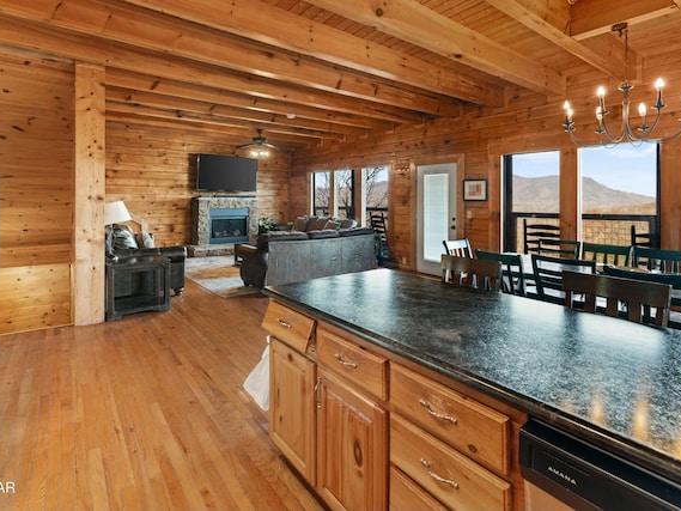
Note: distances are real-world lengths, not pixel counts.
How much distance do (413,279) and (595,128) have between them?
13.6 feet

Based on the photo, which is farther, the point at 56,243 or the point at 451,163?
the point at 451,163

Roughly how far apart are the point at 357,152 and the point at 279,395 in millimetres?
7624

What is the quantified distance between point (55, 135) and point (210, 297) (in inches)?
103

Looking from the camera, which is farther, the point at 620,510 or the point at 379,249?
the point at 379,249

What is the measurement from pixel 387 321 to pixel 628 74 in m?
4.92

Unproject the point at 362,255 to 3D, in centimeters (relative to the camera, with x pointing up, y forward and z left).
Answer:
(0, 712, -38)

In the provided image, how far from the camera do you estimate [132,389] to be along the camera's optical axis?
2.89 metres

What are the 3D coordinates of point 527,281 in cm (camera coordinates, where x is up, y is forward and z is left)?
(-24, 376, -174)

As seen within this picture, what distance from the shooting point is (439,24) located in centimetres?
356

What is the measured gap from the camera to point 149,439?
228 centimetres

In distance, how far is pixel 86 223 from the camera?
4314 mm

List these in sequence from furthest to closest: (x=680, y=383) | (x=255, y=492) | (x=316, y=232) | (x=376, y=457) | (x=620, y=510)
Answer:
1. (x=316, y=232)
2. (x=255, y=492)
3. (x=376, y=457)
4. (x=680, y=383)
5. (x=620, y=510)

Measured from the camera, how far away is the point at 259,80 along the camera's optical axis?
5296mm

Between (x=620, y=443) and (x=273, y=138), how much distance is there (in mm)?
9885

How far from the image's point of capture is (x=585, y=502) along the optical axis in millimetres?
799

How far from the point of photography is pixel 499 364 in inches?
43.8

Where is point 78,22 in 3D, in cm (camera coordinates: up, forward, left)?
(191, 334, 214)

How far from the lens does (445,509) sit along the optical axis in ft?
3.71

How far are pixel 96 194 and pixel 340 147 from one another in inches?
236

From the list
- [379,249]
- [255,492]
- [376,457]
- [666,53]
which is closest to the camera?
[376,457]

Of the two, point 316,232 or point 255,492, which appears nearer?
point 255,492

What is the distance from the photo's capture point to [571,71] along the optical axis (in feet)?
16.9
